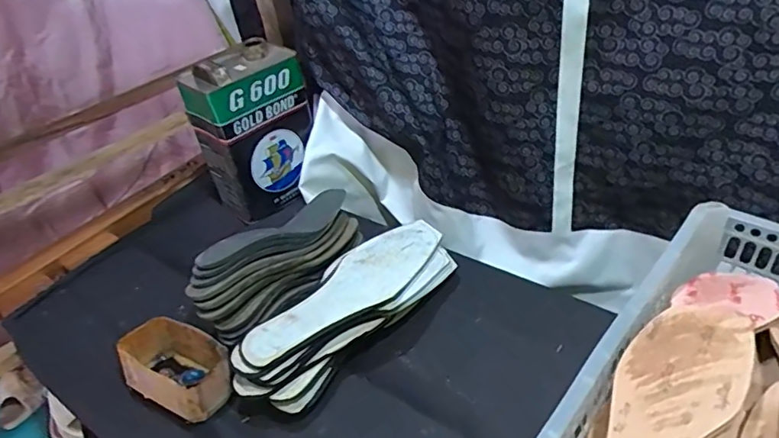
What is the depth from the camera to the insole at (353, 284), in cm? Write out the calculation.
Edges: (241, 343), (441, 236)
True size across the line of sight ≈ 27.7 cm
Size in pixels = √((441 - 241)² + (343 - 236)²) = 227 px
Focal length ≈ 540 px
Distance = focal length × true size / size in pixels = 540 × 27.7 / 227 = 65.9 cm
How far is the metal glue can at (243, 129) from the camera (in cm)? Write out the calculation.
Edges: (225, 49), (287, 203)
True size across the line of sight ≈ 27.3 cm
Size in pixels = √((287 - 225)² + (203 - 49)²) = 166 px
Distance = focal length × true size / size in pixels = 540 × 27.3 / 166 = 88.8 cm
